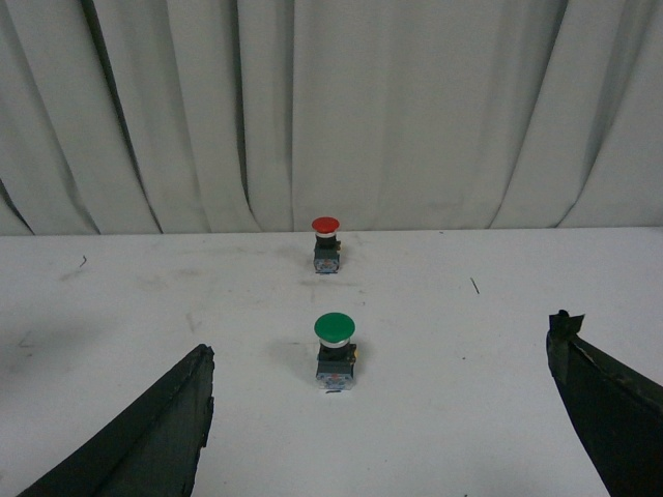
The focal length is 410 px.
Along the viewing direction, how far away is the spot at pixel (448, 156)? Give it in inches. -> 24.2 inches
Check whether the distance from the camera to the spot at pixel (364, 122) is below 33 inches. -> Yes
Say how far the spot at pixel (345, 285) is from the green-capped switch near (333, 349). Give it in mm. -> 193 millimeters
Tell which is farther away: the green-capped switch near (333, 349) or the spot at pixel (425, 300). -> The spot at pixel (425, 300)
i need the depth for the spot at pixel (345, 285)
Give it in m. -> 0.573 meters
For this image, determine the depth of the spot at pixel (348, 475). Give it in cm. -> 34.1 centimeters
